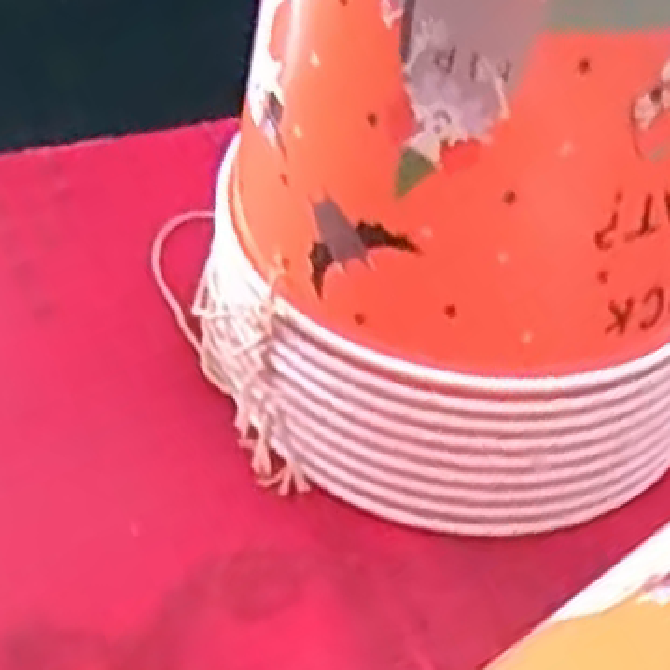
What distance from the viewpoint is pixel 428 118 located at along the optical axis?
31.1 centimetres

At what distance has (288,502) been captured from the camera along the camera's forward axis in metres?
0.40

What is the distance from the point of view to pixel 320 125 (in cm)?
33.2

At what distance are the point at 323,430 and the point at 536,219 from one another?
0.354 ft

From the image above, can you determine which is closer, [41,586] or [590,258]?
[590,258]

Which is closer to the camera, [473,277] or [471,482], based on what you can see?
[473,277]

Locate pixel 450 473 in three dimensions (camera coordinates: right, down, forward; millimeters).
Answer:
(34, 41, 386)

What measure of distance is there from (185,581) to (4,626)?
0.174ft

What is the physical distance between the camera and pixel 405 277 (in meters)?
0.34

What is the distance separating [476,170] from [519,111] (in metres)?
0.02

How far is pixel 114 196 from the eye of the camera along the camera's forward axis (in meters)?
0.51

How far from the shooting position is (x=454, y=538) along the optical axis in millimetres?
398

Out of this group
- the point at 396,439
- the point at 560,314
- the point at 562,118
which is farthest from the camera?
the point at 396,439

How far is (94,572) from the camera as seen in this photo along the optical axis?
1.236 ft

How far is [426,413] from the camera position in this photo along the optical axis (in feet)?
1.22

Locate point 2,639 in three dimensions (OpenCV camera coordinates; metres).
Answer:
(-0.092, 0.084, 0.356)

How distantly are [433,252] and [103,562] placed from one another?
0.453 ft

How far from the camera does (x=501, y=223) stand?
32.4 cm

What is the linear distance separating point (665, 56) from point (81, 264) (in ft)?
0.84

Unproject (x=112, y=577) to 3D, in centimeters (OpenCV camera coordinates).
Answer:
(-6.5, 7.1, 37.7)

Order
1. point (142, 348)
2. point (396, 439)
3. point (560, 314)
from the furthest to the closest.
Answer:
point (142, 348), point (396, 439), point (560, 314)

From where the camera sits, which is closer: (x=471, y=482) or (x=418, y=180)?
(x=418, y=180)

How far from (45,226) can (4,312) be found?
0.05m
